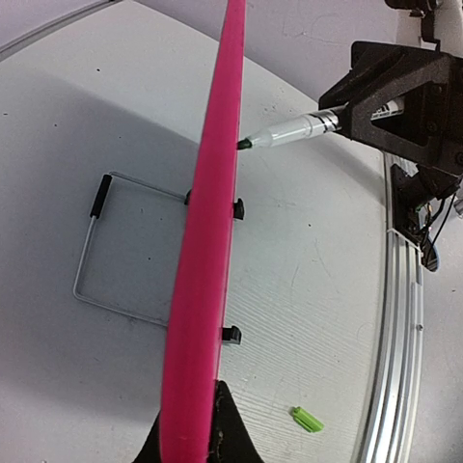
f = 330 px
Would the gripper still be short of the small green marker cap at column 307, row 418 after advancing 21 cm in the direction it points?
no
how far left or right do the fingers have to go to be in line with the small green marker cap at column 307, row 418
Around 116 mm right.
